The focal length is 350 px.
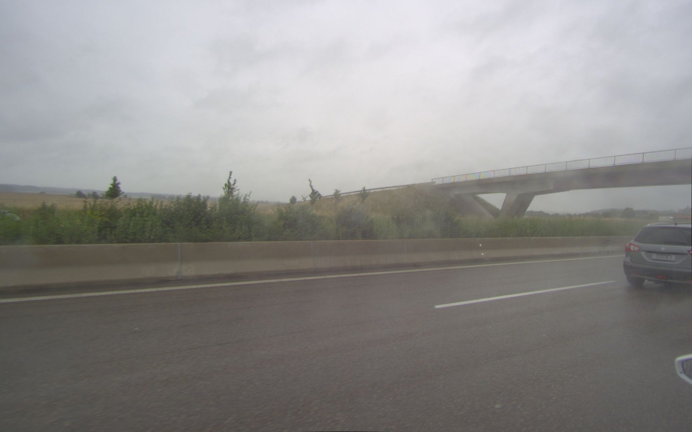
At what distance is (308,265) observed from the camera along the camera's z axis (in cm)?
1025

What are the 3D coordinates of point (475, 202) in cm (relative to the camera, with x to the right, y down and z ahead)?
(2156, -262, 6011)

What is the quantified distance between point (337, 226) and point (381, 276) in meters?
3.10

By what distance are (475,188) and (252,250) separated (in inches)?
1991

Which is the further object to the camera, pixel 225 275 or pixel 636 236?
pixel 225 275

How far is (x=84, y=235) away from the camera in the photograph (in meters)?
7.94

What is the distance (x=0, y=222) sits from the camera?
737cm

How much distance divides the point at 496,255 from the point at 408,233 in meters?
4.37

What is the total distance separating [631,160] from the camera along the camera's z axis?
36.5 meters

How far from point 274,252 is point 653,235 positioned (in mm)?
8463

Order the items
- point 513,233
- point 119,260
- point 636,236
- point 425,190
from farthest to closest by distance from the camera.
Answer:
point 425,190, point 513,233, point 119,260, point 636,236

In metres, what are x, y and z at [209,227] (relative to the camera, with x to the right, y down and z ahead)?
(-3.63, 0.22, 9.28)

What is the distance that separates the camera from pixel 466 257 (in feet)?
44.1

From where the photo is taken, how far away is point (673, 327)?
6.34 meters

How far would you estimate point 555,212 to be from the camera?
1817 centimetres

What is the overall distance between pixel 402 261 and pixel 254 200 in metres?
5.15

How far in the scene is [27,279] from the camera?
7074mm

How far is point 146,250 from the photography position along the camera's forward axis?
27.5 feet

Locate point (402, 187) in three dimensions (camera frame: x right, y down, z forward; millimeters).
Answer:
(9482, -5364, 62647)

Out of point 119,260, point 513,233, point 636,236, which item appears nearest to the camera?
point 636,236

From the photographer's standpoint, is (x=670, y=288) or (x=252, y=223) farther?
(x=252, y=223)

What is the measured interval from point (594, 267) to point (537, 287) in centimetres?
116

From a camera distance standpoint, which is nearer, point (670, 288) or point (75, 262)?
point (670, 288)
